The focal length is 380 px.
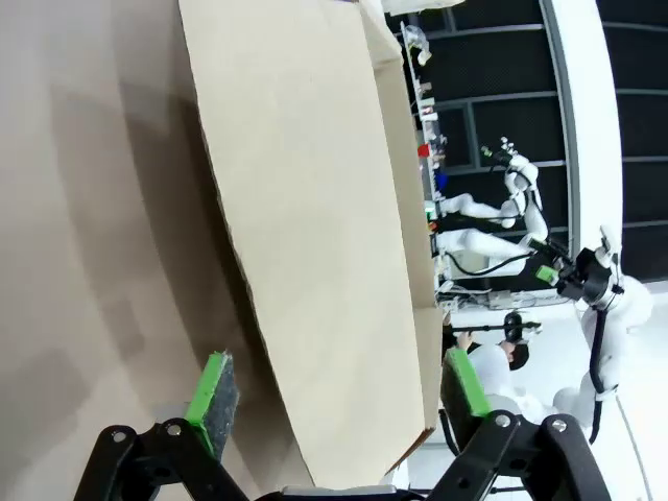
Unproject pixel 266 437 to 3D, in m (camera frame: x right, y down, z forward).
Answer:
(-0.048, 0.129, 0.246)

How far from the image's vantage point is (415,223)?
510mm

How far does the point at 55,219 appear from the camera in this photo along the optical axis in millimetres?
120

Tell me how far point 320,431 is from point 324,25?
23.2cm

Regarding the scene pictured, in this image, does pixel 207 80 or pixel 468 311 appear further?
pixel 468 311

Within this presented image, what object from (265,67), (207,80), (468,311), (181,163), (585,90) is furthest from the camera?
(468,311)

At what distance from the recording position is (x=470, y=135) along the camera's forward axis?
4419 millimetres

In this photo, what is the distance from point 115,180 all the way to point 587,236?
5.271m

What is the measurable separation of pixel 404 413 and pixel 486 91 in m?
4.713

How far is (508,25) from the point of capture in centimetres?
359.1

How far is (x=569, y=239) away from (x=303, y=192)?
206.09 inches

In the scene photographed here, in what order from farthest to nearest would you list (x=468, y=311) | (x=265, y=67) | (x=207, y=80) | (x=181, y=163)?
1. (x=468, y=311)
2. (x=181, y=163)
3. (x=265, y=67)
4. (x=207, y=80)

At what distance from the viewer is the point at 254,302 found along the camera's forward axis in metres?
0.167

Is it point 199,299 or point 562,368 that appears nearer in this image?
point 199,299

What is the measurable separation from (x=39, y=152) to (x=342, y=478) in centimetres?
24.9

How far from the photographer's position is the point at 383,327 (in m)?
0.244

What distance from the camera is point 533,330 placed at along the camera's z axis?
188.5 cm

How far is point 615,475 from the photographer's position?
2.165 metres

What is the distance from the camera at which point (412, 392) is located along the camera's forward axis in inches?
11.04

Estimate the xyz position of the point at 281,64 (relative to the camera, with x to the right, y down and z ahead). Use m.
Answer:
(-0.026, -0.094, 0.169)

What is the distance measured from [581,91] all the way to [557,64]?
436 millimetres

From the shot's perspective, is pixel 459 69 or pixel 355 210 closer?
pixel 355 210

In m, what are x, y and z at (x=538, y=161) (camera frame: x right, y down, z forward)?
(2.590, -1.205, 4.233)
